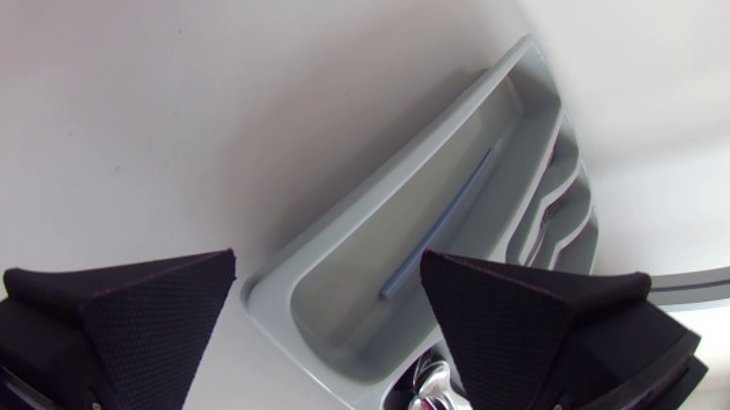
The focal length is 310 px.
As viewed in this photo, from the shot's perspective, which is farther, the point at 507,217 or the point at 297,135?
the point at 507,217

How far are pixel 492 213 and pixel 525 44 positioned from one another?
176 mm

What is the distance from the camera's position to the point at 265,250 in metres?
0.147

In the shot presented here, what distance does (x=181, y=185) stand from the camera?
125mm

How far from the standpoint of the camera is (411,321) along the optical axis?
0.166 m

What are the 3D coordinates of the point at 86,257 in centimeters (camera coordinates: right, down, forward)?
(-12.2, 2.7, 9.4)

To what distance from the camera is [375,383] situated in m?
0.137

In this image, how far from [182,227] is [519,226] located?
0.272 meters

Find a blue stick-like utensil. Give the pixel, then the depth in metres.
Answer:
(445, 221), 0.218 metres

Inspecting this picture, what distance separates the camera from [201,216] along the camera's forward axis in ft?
0.425

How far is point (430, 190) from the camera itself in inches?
8.50

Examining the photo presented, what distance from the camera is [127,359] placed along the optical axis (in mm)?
41

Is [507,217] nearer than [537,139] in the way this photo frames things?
Yes

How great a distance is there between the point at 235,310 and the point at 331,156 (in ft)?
0.321

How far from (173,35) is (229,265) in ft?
0.411

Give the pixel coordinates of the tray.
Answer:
(316, 269)

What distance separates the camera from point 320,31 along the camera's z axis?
0.176m

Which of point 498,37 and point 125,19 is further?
point 498,37

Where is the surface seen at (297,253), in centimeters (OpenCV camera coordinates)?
(-2.6, 1.9, 11.9)
